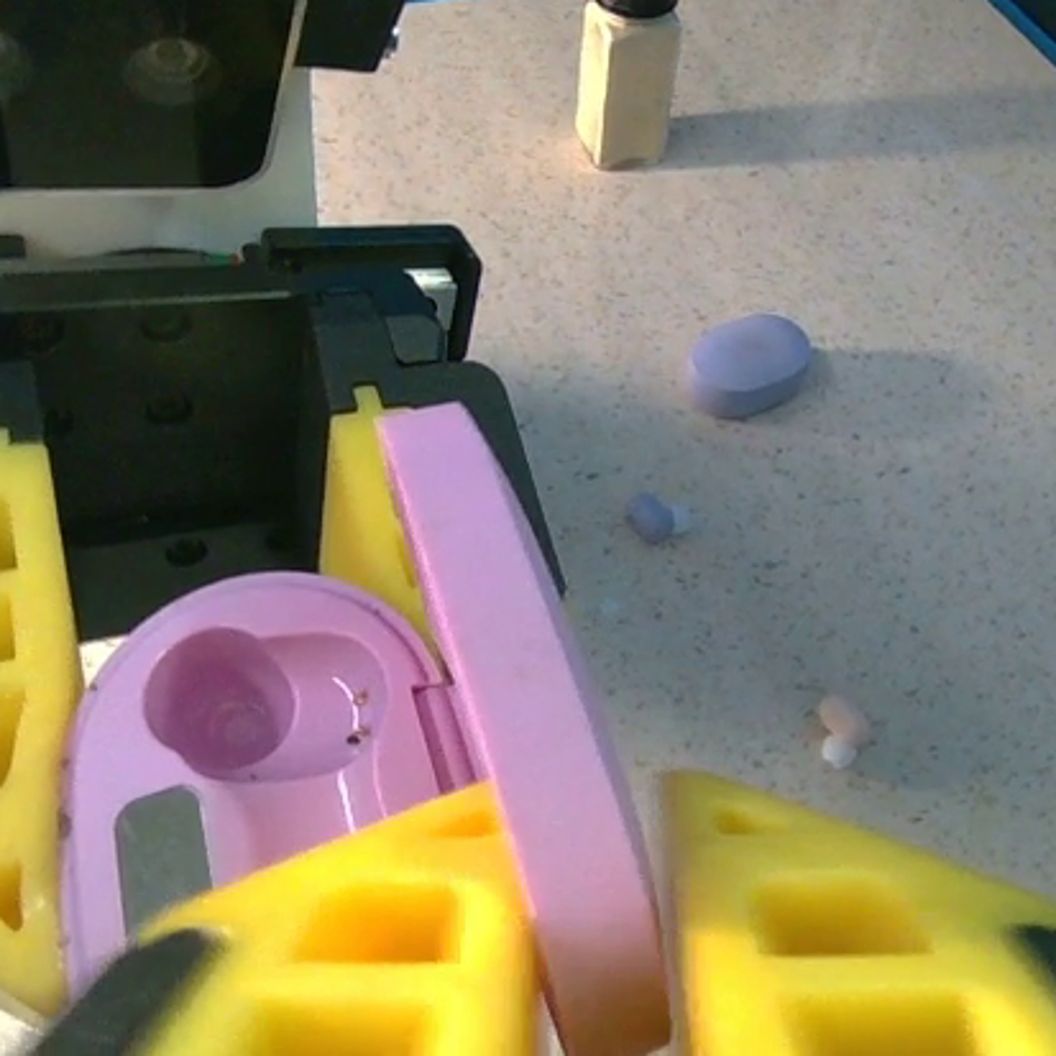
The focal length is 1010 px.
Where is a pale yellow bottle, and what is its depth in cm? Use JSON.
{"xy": [627, 65], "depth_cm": 51.2}
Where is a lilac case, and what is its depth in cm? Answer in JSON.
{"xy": [750, 364], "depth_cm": 45.1}
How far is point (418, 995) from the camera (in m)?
0.057
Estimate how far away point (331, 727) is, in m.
0.105
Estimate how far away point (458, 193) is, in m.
0.547
